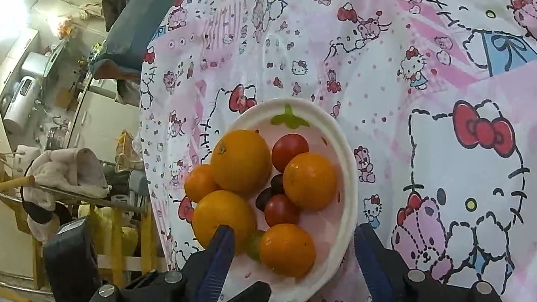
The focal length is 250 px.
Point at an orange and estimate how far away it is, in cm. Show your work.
Position in the image: (309, 177)
Edge pixels: (290, 161), (330, 201)
Apparent span = sqrt((330 - 290)^2 + (201 - 161)^2) = 57 px
Physical span: about 4.2 cm
Distance from the camera = focal length * physical span / apparent span = 250 * 4.2 / 57 = 18.4 cm
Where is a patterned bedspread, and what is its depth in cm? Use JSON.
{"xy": [457, 37], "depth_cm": 13.6}
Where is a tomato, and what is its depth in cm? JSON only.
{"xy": [289, 145], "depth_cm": 20.6}
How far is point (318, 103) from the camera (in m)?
0.216
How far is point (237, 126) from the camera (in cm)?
26.2
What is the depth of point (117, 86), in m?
0.630
